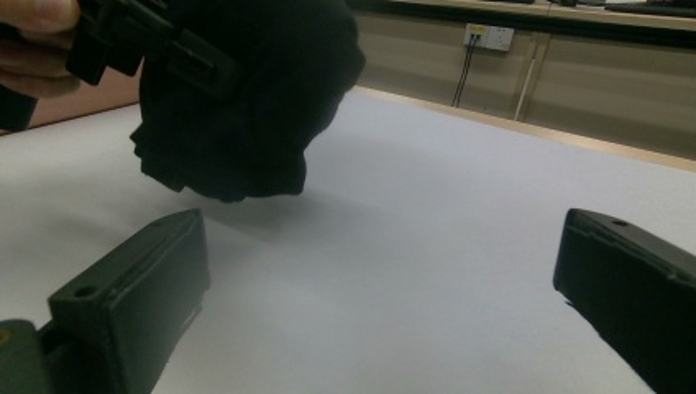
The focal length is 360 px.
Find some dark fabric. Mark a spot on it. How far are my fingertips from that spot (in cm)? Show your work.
Where the fingertips would meet: at (375, 223), depth ≈ 11.2 cm
Dark fabric: at (219, 146), depth ≈ 19.9 cm
Ahead = object depth - fingertip depth = 19.9 - 11.2 = 8.7 cm
Right of the fingertips ≈ -8.0 cm
Down from the fingertips ≈ -3.6 cm
Straight-line distance = √(ahead² + right² + down²) = √(8.7² + (-8.0)² + (-3.6)²) = 12.4 cm
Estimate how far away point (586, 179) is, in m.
0.333
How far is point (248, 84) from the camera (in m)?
0.196
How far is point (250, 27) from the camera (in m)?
0.186
